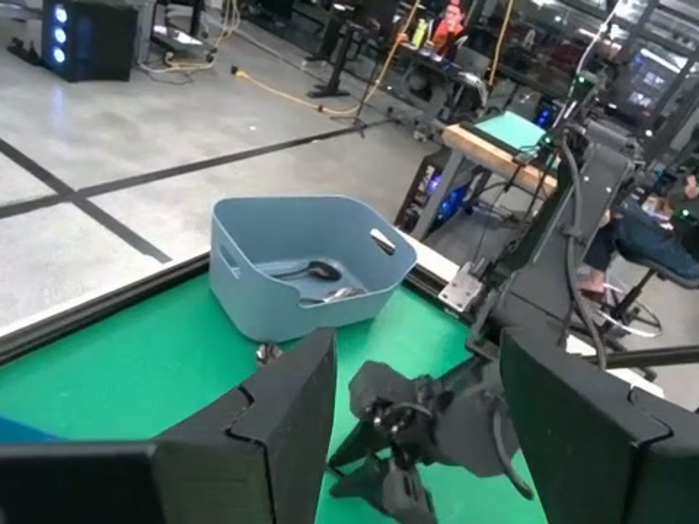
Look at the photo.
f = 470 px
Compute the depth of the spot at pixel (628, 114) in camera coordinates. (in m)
2.854 m
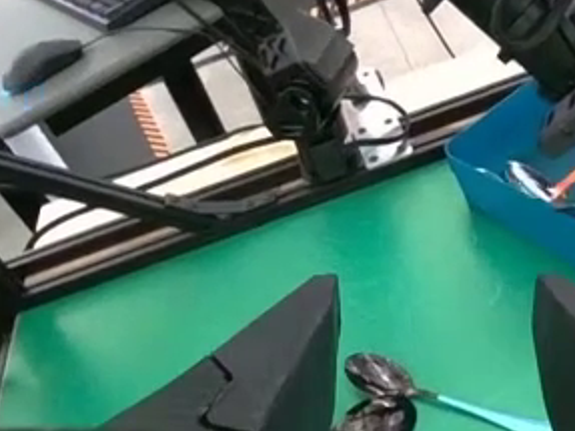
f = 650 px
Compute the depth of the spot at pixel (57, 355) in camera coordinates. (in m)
0.644 m
